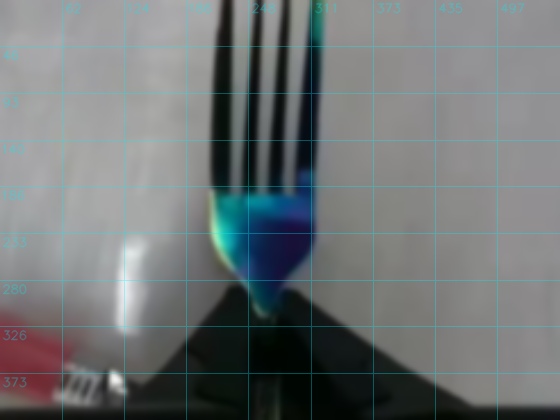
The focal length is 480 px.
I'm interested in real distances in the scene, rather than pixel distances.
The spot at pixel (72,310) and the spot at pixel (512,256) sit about 4.6 inches from each other.
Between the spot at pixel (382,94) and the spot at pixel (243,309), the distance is 2.7 inches.
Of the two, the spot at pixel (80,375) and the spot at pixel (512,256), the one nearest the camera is the spot at pixel (80,375).
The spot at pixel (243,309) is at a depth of 3.6 inches.
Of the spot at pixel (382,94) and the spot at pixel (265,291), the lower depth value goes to the spot at pixel (265,291).
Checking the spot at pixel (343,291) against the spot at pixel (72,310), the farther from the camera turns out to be the spot at pixel (343,291).
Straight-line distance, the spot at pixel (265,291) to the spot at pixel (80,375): 1.8 inches.
